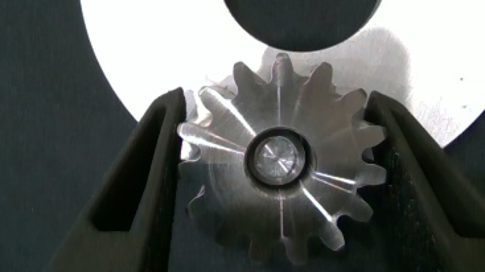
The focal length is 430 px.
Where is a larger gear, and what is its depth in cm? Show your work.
Position in the image: (282, 136)
Opposite edges: (278, 56), (285, 251)
Span in the image = sqrt((285 - 278)^2 + (251 - 56)^2) = 195 px
Physical span: about 4.6 cm
Depth = focal length * physical span / span in the image = 430 * 4.6 / 195 = 10.1 cm
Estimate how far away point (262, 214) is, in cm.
9.8
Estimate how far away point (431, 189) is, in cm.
8.6
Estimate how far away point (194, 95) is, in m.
0.128
